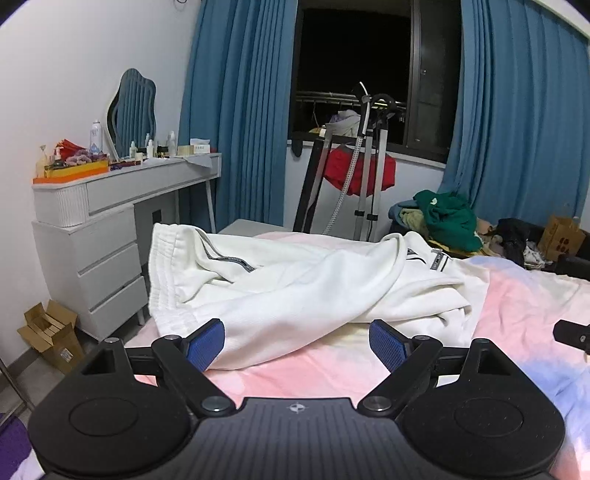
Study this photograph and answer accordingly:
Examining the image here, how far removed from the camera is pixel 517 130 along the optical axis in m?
1.276

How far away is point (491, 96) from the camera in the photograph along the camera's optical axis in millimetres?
1265

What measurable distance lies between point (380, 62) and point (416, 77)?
0.317 meters

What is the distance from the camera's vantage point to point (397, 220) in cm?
162.4

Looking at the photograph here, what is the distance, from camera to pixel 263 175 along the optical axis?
195.9 cm

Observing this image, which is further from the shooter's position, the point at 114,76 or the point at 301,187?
the point at 301,187

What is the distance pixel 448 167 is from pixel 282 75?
1.343 metres

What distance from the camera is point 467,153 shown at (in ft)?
4.791

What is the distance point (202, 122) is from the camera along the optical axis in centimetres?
191.6

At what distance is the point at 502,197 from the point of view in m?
1.487

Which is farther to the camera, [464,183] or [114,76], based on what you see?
[464,183]

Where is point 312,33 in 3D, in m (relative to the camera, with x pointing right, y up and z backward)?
(0.109, 1.873, -1.732)

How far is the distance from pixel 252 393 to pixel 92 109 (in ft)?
5.672

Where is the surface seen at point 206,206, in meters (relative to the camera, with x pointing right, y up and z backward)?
(-0.747, 0.390, -2.085)

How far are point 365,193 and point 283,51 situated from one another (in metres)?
1.276

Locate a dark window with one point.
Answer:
(350,55)

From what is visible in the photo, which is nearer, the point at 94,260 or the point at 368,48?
the point at 94,260

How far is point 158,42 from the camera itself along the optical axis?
132.5 centimetres
